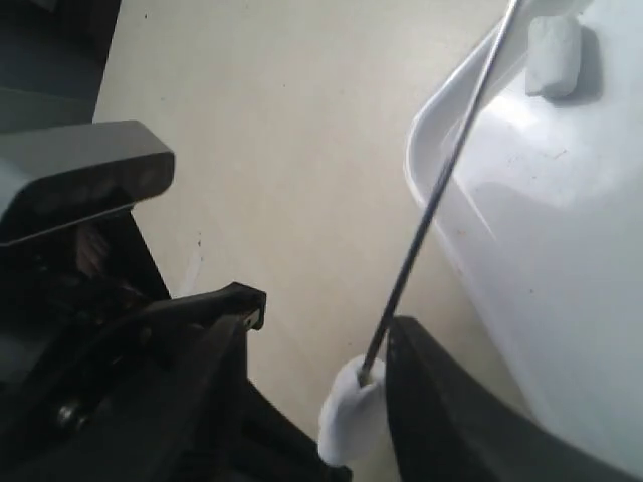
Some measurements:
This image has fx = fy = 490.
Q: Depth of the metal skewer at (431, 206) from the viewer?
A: ~22.1 cm.
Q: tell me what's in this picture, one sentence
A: Black gripper fingers are close to a soft white lump on the end of a thin stick, with a white tray holding another white piece on a beige surface.
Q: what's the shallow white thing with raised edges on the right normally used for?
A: It's normally used for holding or carrying items.
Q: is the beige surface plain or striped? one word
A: Plain
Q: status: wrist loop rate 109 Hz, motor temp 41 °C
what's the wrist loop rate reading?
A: 109 Hz
